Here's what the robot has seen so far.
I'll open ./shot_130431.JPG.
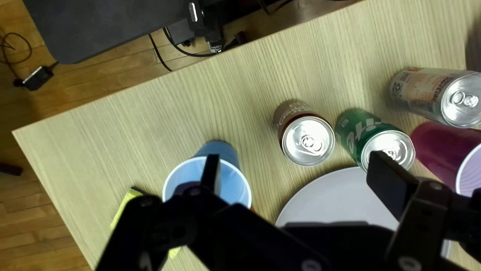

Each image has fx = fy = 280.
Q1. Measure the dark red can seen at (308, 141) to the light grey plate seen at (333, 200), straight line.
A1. 17.6cm

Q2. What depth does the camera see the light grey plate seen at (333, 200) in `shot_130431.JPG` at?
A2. 40.9cm

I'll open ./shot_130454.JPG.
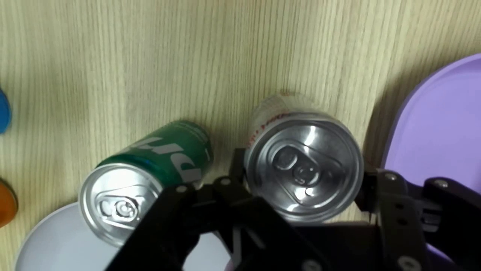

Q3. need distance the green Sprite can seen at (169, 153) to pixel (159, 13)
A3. 12.8cm

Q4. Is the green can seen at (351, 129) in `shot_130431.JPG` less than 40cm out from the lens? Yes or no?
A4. yes

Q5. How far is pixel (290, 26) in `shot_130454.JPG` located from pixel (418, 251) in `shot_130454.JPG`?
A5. 18.8cm

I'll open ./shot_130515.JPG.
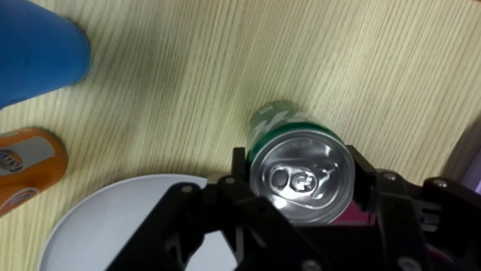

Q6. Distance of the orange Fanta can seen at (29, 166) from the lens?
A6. 20.7cm

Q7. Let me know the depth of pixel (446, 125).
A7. 24.4cm

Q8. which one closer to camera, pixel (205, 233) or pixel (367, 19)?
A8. pixel (205, 233)

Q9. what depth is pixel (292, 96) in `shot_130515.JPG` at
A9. 23.9cm

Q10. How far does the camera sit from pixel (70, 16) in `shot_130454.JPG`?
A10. 23.5cm

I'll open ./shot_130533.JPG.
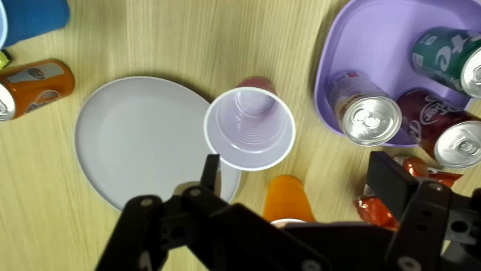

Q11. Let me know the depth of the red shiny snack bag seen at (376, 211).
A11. 38.7cm

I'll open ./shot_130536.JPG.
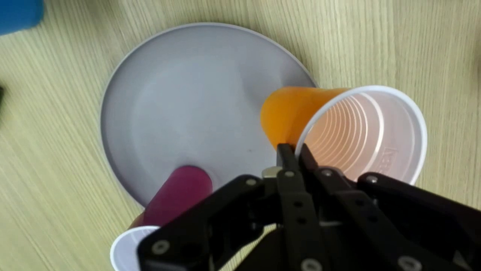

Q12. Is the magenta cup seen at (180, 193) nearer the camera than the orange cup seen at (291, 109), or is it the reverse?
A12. the orange cup

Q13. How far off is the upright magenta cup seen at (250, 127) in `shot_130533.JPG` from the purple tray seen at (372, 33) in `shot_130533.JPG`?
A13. 18.7cm

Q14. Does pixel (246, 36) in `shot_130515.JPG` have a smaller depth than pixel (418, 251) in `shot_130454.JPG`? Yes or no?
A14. no

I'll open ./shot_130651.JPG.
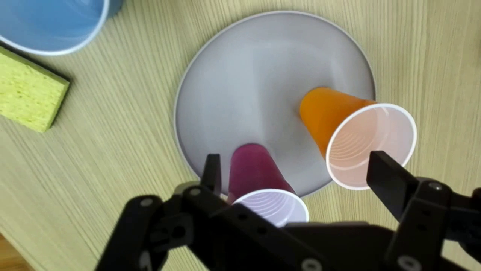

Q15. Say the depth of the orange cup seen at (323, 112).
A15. 28.8cm

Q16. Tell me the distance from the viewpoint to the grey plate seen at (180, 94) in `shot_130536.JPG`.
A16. 31.0cm

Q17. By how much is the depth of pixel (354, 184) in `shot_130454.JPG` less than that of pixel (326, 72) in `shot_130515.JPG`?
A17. 10.5cm

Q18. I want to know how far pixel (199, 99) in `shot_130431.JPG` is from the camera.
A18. 38.2cm

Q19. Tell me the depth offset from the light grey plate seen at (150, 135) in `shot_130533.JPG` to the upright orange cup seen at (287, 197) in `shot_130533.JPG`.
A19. -5.9cm

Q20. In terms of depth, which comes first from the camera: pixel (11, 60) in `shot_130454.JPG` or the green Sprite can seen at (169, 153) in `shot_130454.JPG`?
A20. the green Sprite can seen at (169, 153) in `shot_130454.JPG`

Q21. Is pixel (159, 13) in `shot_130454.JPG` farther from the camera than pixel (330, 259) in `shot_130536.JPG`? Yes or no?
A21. yes

